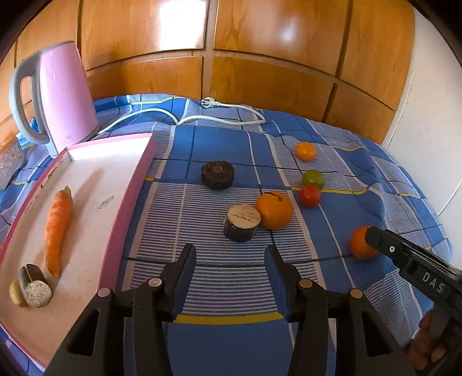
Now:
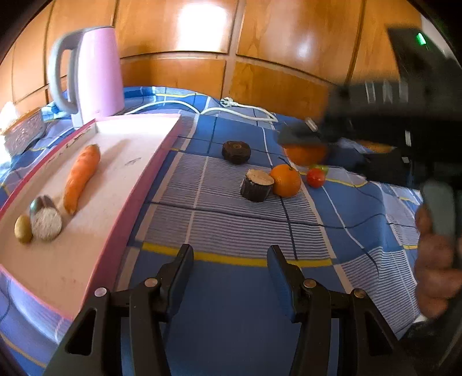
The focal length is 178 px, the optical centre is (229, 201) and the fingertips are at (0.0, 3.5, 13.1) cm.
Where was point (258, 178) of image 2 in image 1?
[241, 219]
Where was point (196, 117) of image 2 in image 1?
[173, 130]
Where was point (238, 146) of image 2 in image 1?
[219, 168]
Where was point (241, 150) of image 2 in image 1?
[222, 174]
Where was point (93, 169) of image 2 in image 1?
[67, 221]
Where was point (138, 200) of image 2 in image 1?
[116, 253]
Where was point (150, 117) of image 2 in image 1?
[121, 140]
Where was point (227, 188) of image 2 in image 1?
[209, 227]
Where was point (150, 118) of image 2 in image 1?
[121, 141]
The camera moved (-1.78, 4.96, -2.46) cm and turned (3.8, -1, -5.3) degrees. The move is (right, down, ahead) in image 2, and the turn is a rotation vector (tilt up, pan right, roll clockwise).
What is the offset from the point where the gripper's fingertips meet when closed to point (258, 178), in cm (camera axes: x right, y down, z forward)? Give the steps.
Same point in image 1: (241, 219)
Lens distortion: small
With the camera's turn undone = (241, 219) rotated by (-3.8, 1, 5.3) degrees = (242, 232)
Disparity in y = 232 - 178 = 54 px
Pixels from centre = 232 - 201 = 31 px
Depth = (focal length · move down - pixels from centre · move ahead) / disparity = (178 · 4.96 - 31 · (-2.46)) / 54 = (882.88 - (-76.26)) / 54 = 959.14 / 54 = 17.8 cm
Right of the camera = (x - centre x) · depth / focal length = (258 - 229) · 17.8 / 178 = 2.9 cm
Down from the camera = (y - centre y) · depth / focal length = (178 - 201) · 17.8 / 178 = -2.3 cm
From the fingertips = (right, down, depth) - fingertips = (2.9, -2.3, 17.8) - (0.0, 3.5, 13.1) = (2.9, -5.8, 4.7) cm
Is that point where the fingertips would close? no
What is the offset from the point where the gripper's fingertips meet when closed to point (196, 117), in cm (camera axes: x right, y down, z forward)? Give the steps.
Same point in image 1: (173, 130)
Lens distortion: too large to triangulate
Depth ≈ 30.7 cm
Right of the camera ≈ -6.2 cm
Down from the camera ≈ -15.9 cm
From the fingertips = (right, down, depth) - fingertips = (-6.2, -15.9, 30.7) - (0.0, 3.5, 13.1) = (-6.2, -19.4, 17.6) cm
Is that point where the fingertips would close? no
